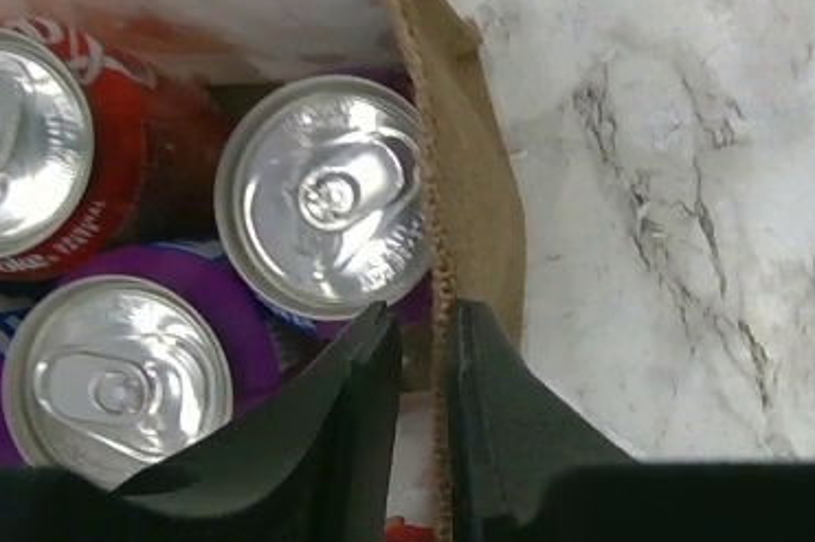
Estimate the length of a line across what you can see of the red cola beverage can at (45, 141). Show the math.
Actual size ~ 6.2 cm
Edges: (45, 20), (45, 277)
Size in the image = 277 - 20 = 257 px
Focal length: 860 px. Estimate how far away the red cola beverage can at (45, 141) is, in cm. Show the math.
Depth = focal length * actual size / size in the image = 860 * 6.2 / 257 = 20.7 cm
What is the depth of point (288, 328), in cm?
20.7
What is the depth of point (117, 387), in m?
0.19
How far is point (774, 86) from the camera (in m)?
0.29
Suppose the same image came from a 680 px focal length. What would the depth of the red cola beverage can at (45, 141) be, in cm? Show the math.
Depth = focal length * actual size / size in the image = 680 * 6.2 / 257 = 16.4 cm
